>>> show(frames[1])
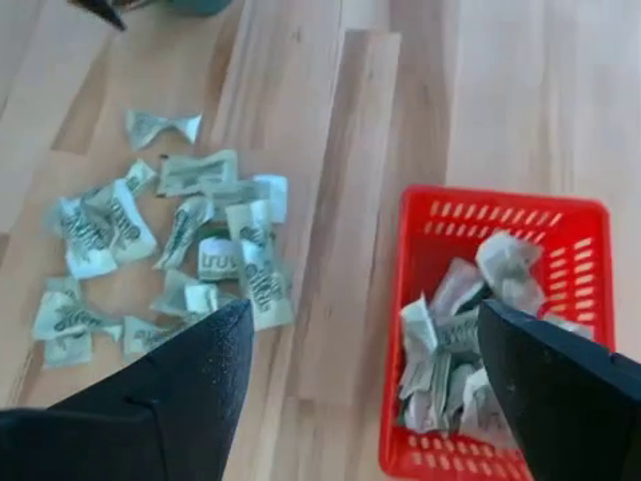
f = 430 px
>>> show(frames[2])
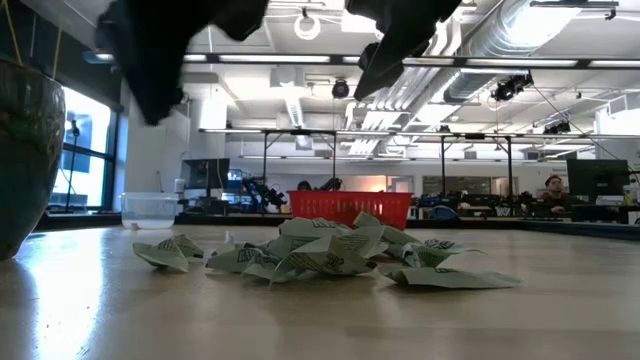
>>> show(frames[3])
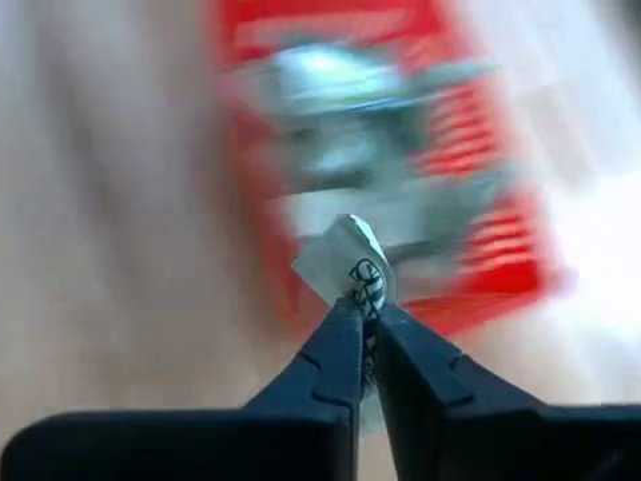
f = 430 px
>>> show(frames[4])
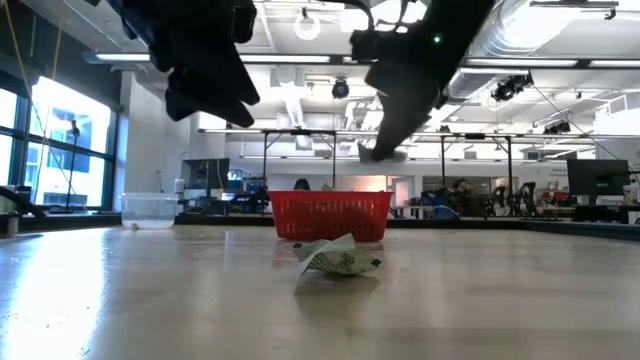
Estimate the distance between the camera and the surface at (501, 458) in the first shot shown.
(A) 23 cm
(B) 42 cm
(A)
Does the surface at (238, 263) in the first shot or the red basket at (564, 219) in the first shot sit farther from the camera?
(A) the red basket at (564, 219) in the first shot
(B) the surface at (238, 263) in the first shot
(B)
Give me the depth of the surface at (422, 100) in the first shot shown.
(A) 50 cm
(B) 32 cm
(B)
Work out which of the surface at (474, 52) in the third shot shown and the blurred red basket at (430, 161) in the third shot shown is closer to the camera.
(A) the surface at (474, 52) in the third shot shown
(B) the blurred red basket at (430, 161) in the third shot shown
(B)
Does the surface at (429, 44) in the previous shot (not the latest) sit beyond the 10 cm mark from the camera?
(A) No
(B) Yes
(B)
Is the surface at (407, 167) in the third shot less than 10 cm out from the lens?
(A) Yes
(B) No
(B)
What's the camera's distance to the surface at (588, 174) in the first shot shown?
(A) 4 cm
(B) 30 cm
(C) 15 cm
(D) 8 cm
(B)
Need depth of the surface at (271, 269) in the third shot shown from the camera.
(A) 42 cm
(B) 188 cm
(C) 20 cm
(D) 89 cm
(C)
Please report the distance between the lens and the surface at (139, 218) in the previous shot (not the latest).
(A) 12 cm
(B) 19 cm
(B)
